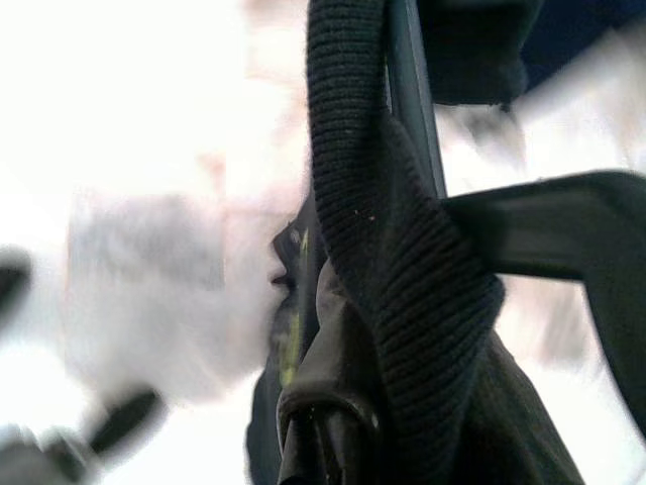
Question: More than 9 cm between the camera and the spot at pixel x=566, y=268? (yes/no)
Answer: No

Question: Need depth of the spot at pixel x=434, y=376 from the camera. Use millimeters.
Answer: It's 56 mm away.

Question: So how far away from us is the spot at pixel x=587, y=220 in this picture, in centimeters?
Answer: I'd say 5.9 cm.

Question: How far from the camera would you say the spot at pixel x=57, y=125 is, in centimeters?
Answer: That's 66.9 cm.

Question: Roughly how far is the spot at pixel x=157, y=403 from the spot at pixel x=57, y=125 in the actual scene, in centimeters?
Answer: roughly 47.7 cm

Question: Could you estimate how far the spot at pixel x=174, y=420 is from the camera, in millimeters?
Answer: Depth: 630 mm.

